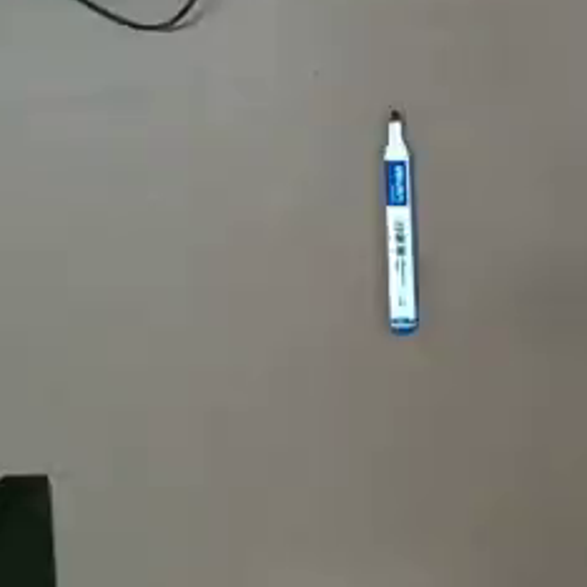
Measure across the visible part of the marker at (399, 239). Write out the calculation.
True span: about 13.7 cm
Opposite edges: (394, 111), (404, 334)
Span in the image = sqrt((404 - 394)^2 + (334 - 111)^2) = 223 px
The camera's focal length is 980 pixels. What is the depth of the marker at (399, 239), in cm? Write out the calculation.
Distance = focal length * true span / span in the image = 980 * 13.7 / 223 = 60.2 cm
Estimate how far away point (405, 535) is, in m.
0.622
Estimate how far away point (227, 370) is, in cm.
62.1
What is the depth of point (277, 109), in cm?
60.6
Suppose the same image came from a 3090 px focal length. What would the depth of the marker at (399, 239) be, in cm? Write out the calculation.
Distance = focal length * true span / span in the image = 3090 * 13.7 / 223 = 189.8 cm
